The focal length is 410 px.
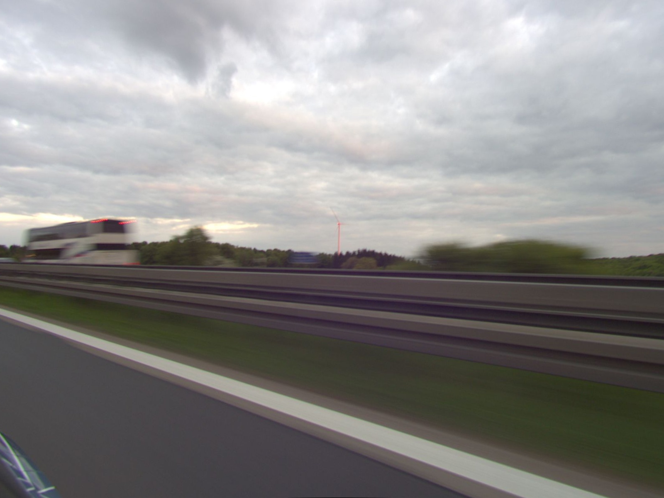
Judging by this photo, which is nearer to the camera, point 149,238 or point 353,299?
point 353,299

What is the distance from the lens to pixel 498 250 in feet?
69.8

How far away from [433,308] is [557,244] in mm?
19474

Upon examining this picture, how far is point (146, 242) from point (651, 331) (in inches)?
1104

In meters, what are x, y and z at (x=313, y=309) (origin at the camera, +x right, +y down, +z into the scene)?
(-0.51, 1.68, 11.88)

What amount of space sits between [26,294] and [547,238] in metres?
23.8

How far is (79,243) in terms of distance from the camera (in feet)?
94.3

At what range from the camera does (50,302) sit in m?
11.7

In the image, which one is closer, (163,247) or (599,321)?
(599,321)

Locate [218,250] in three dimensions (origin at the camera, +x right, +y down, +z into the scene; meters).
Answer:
(-11.51, 0.20, 42.27)

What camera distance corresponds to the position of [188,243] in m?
40.4

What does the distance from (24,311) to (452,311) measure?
36.0 feet

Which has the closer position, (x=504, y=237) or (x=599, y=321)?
(x=599, y=321)

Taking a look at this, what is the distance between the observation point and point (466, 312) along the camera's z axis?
6.02 meters

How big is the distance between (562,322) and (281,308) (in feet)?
26.9

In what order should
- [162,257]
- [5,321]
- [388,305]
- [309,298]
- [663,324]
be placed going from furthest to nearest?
[162,257] → [5,321] → [309,298] → [388,305] → [663,324]

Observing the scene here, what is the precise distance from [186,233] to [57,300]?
3051 cm

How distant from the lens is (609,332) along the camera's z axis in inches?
198

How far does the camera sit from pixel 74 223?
2965cm

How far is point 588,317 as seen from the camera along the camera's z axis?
16.5 feet

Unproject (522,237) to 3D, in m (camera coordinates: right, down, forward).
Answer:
(10.65, -0.61, 22.95)

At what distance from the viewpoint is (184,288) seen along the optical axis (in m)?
11.1

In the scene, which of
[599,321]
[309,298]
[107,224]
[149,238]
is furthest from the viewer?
[149,238]
